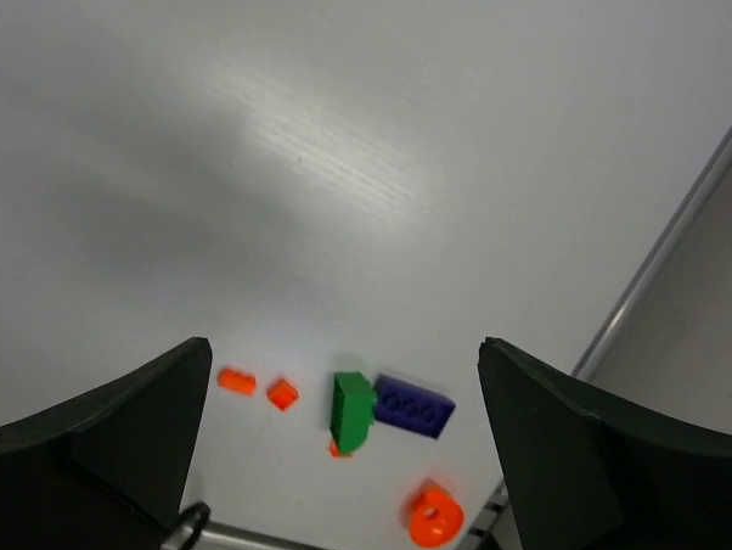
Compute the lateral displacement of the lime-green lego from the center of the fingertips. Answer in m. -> right by 0.006 m
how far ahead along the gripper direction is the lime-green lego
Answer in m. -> about 0.064 m
